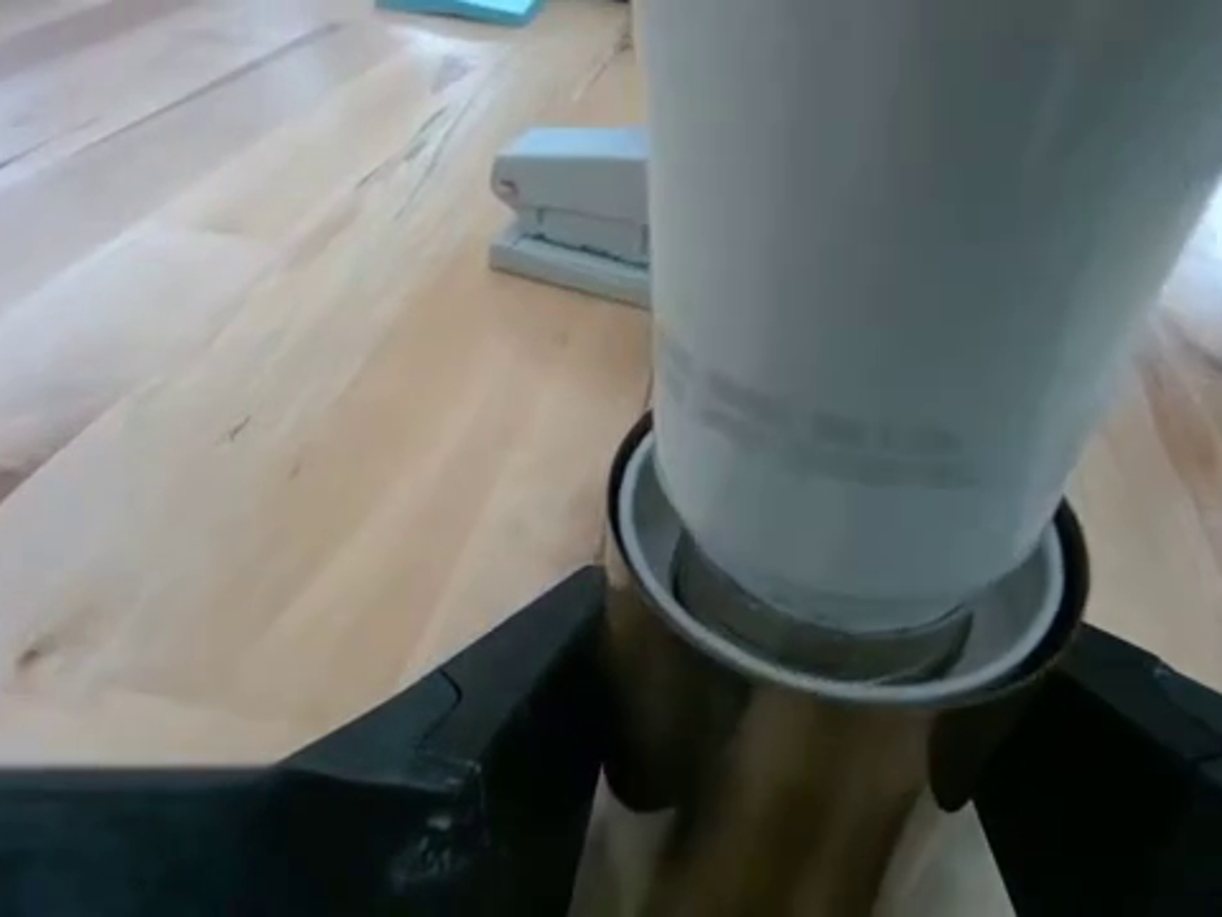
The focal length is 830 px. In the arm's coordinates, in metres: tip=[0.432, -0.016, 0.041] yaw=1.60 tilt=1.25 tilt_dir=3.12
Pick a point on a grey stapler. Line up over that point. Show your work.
Grey stapler: pixel (568, 177)
Where the gripper would land: (735, 751)
Offset right in the image ≈ -0.044 m
Offset up in the image ≈ 0.134 m
Image right, in the arm's axes = (cos(yaw), sin(yaw)) = (cos(1.60), sin(1.60)) = (-0.029, 1.000)
Image up, in the arm's axes = (-sin(yaw), cos(yaw)) = (-1.000, -0.029)
Move = offset right × image right + offset up × image up = -0.044 × (-0.029, 1.000) + 0.134 × (-1.000, -0.029) = (-0.133, -0.048) m
Target = tip + move = (0.432, -0.016) + (-0.133, -0.048) = (0.299, -0.064) m
Distance to move = √((-0.133)² + (-0.048)²) = 0.141 m
Lined up before the move (within 0.02 m)? 0.141 ≥ 0.02, so no
